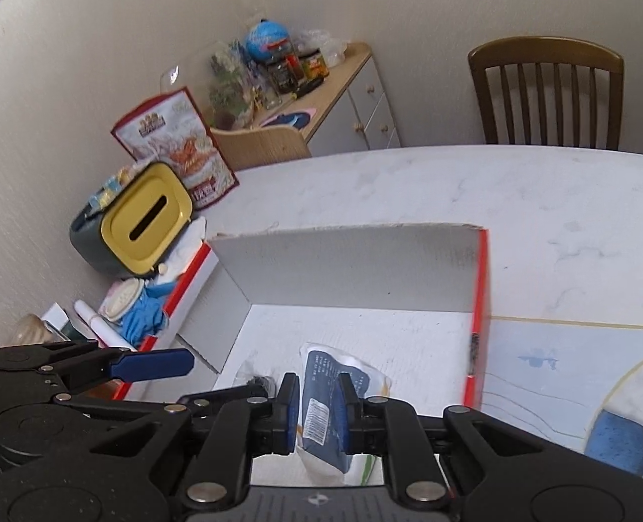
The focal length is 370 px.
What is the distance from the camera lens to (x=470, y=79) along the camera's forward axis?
38.78 inches

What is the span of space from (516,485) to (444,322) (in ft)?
0.967

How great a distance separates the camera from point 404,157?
21.84 inches

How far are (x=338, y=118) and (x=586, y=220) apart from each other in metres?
0.588

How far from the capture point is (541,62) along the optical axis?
2.506 ft

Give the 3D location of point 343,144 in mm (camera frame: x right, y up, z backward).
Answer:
(50, 267, -822)

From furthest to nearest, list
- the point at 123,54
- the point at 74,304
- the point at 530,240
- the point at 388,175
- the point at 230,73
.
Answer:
the point at 230,73
the point at 123,54
the point at 74,304
the point at 388,175
the point at 530,240

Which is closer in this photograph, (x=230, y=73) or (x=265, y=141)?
(x=265, y=141)

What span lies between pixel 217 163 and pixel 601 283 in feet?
2.011

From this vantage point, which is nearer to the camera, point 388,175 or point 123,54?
point 388,175

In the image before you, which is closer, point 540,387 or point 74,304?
point 540,387

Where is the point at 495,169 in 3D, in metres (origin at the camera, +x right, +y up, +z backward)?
(0.237, 0.130, -0.464)

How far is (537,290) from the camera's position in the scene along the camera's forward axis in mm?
320

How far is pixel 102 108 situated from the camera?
631 millimetres

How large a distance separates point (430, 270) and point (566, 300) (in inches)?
5.69

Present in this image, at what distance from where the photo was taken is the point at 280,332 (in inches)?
15.72

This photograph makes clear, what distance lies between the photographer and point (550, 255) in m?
0.341

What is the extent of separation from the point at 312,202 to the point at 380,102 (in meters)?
0.676

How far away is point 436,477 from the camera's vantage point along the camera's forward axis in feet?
0.189

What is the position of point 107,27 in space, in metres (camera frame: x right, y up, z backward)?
(-0.466, 0.534, -0.607)

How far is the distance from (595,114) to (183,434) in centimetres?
116.5

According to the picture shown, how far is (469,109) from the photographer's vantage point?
3.473ft

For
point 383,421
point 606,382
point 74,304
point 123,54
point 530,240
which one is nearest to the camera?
point 383,421
